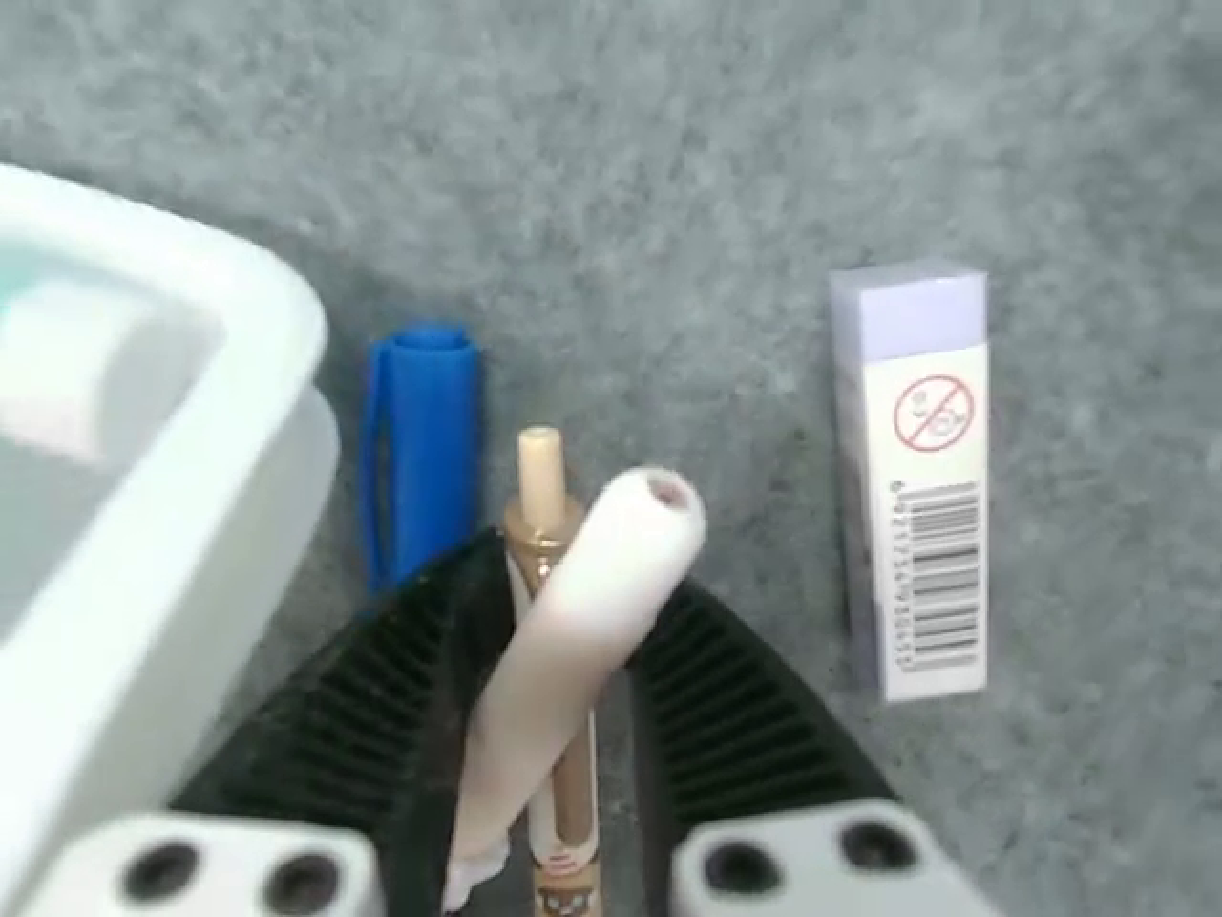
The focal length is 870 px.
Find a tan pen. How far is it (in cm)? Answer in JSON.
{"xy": [539, 488], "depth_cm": 11.7}
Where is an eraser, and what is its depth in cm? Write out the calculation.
Pixel: (915, 480)
Edges: (908, 264), (915, 698)
Size in pixels = √((915 − 908)² + (698 − 264)²) = 434 px
Physical size ≈ 6.0 cm
Distance from the camera = focal length × physical size / size in pixels = 870 × 6.0 / 434 = 12.0 cm
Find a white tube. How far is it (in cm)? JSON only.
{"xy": [594, 612], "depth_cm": 10.0}
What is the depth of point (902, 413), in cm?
10.8
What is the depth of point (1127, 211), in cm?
10.6
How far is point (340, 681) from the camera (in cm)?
9.7
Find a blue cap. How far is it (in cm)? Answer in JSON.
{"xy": [422, 449], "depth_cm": 11.7}
